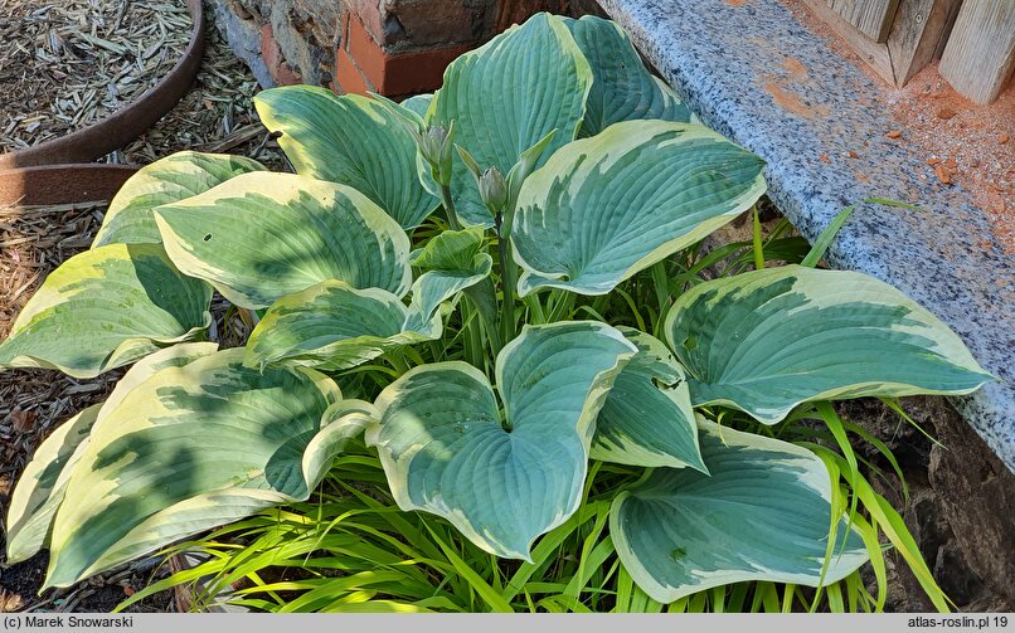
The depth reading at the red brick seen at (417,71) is 1.62 meters.
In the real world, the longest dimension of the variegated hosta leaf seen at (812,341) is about 0.25 meters.
